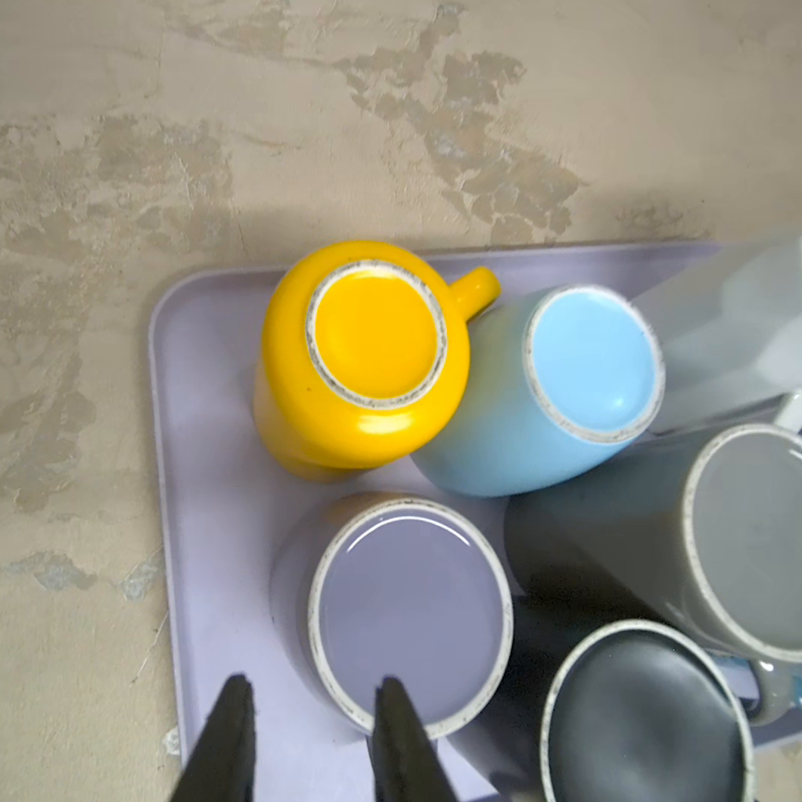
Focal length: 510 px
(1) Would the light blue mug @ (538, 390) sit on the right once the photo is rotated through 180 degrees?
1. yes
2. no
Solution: 2
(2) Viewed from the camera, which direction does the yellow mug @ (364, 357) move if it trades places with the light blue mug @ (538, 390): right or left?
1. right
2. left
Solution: 1
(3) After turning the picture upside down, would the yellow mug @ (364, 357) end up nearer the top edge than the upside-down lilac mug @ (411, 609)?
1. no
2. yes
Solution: 1
